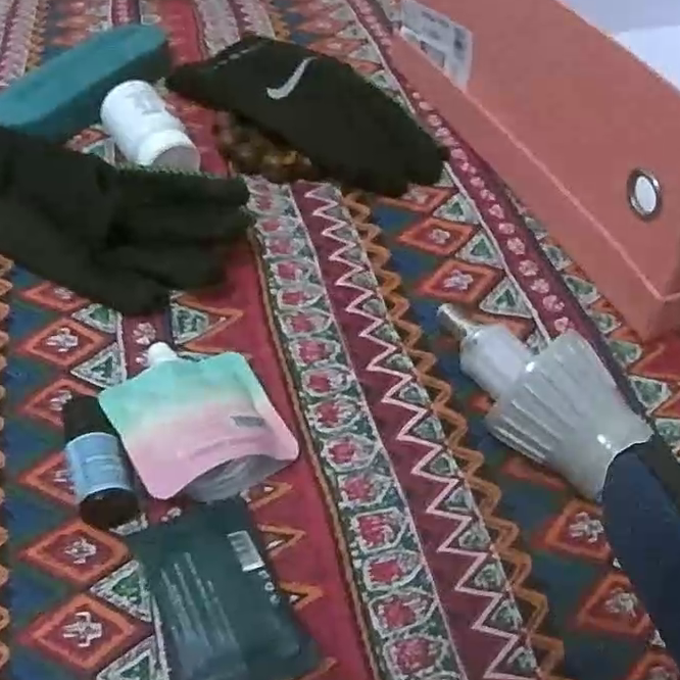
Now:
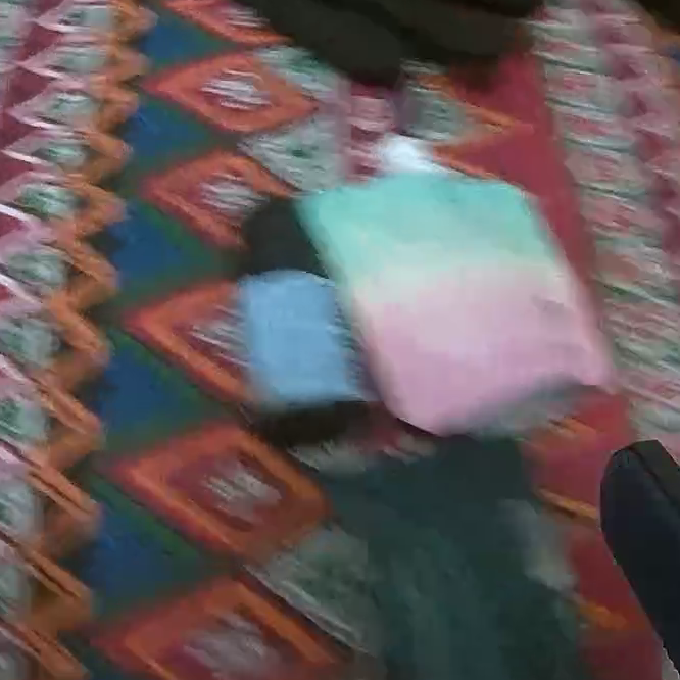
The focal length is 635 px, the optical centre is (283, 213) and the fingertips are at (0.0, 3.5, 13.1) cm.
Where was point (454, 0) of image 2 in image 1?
[188, 245]
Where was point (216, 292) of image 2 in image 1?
[61, 453]
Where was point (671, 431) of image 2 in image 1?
[354, 475]
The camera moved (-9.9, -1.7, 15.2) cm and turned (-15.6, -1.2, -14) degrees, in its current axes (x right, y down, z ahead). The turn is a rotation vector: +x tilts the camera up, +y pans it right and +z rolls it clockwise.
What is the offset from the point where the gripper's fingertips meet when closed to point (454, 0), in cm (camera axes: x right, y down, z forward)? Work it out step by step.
Same point in image 1: (188, 245)
Lens distortion: noticeable, but triangulation still works here
Corrected for the turn = (188, 245) rotated by (15.6, 1.2, 14) degrees = (215, 48)
Parallax in x = 215 - 454 = -239 px
Pixels from centre = 215 - 283 = -68 px
Depth = (focal length × move right - pixels from centre × move ahead) / parallax = (635 × (-9.9) - (-68) × 15.2) / (-239) = (-6286.5 - (-1033.6)) / (-239) = -5252.9 / (-239) = 22.0 cm
Right of the camera ≈ 6.4 cm
Down from the camera ≈ -7.9 cm
Offset = (right, down, depth) - fingertips = (6.4, -7.9, 22.0) - (0.0, 3.5, 13.1) = (6.4, -11.4, 8.9) cm
Between the fingers? no
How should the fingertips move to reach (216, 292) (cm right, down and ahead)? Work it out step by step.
Same point in image 1: (61, 453)
Lens distortion: too large to triangulate
Depth ≈ 17.0 cm
Right of the camera = (x - centre x) × depth / focal length = (216 - 283) × 17.0 / 635 = -1.8 cm
Down from the camera = (y - centre y) × depth / focal length = (292 - 213) × 17.0 / 635 = 2.1 cm
Offset = (right, down, depth) - fingertips = (-1.8, 2.1, 17.0) - (0.0, 3.5, 13.1) = (-1.8, -1.4, 3.9) cm
Between the fingers? no
